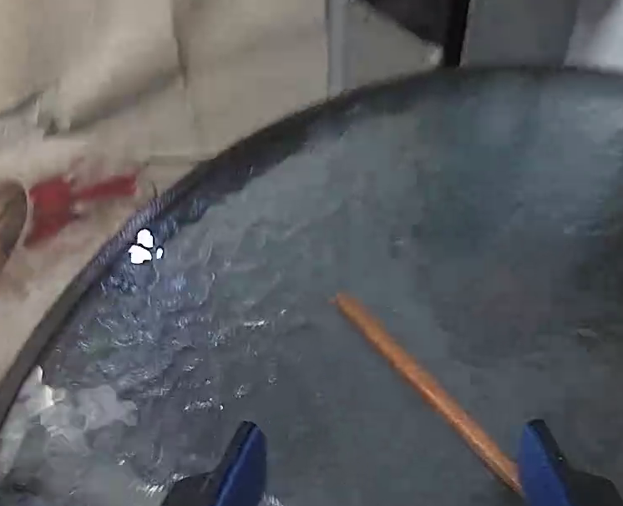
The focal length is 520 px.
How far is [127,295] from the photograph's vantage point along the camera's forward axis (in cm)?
23.1

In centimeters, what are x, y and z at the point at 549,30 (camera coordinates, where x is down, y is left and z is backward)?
(-39.0, -38.7, -74.9)

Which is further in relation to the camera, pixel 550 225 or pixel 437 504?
pixel 550 225

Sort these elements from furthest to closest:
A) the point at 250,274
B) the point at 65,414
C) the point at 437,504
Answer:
the point at 250,274
the point at 65,414
the point at 437,504

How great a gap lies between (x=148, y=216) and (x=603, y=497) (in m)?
0.246

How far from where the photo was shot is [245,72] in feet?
3.189

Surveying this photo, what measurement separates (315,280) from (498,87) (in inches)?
8.62

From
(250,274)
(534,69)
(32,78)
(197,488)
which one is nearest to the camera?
(197,488)

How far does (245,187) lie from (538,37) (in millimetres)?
711

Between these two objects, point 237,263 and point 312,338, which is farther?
point 237,263

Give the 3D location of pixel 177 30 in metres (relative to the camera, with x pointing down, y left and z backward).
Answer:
(-0.404, 0.254, -0.855)

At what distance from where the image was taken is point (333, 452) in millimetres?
173

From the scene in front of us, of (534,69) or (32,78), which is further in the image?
(32,78)

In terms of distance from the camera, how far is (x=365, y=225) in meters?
0.250

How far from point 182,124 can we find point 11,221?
0.600 meters

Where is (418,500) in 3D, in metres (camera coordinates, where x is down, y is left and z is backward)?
(0.084, -0.035, -0.157)

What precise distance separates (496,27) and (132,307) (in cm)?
70.8

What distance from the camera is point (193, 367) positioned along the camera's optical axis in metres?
0.202

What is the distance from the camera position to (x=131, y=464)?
174 mm

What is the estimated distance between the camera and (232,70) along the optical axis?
3.141ft

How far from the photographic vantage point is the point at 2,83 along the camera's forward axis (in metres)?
0.778

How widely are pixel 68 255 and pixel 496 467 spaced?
1.209 feet

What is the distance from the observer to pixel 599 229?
239 millimetres
